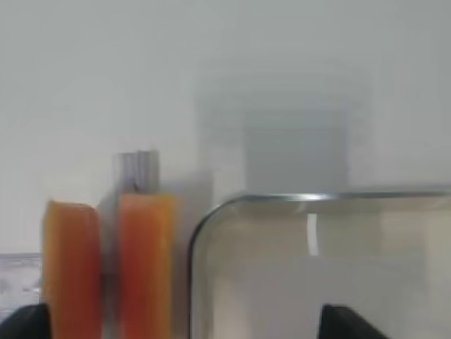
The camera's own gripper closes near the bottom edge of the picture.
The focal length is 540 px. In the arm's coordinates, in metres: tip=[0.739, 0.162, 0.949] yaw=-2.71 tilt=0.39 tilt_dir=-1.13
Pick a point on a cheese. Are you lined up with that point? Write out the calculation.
Cheese: at (146, 302)
Where the gripper would land: (183, 258)
Error right in the image ≈ -0.014 m
Error up in the image ≈ -0.008 m
Image right, in the arm's axes = (cos(yaw), sin(yaw)) = (cos(-2.71), sin(-2.71)) = (-0.908, -0.418)
Image up, in the arm's axes = (-sin(yaw), cos(yaw)) = (0.418, -0.908)
Move = error right * image right + error up * image up = -0.014 * (-0.908, -0.418) + (-0.008) * (0.418, -0.908) = (0.009, 0.013) m
Goal = tip + move = (0.739, 0.162) + (0.009, 0.013) = (0.748, 0.175) m
Length of the move = sqrt(0.009^2 + 0.013^2) = 0.016 m
Lined up (within 0.02 m)? 0.016 < 0.02, so yes
